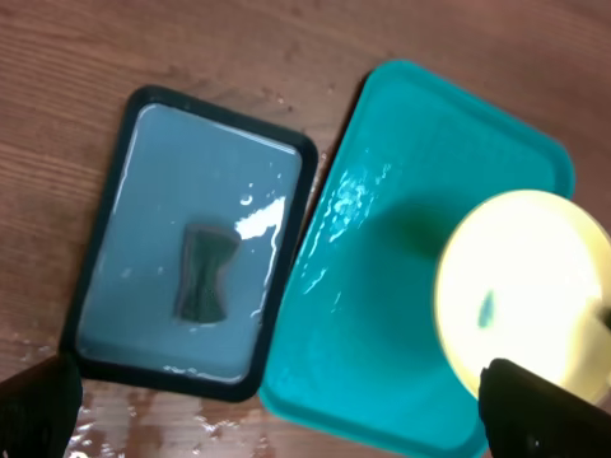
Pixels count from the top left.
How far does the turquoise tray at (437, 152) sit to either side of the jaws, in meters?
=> My estimate is 0.182 m to the right.
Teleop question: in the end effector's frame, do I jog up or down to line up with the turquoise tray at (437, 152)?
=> Move the gripper down.
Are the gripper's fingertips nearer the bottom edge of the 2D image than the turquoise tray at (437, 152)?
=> Yes.
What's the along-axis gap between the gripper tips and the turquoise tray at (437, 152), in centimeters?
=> I'd say 40.5 cm.
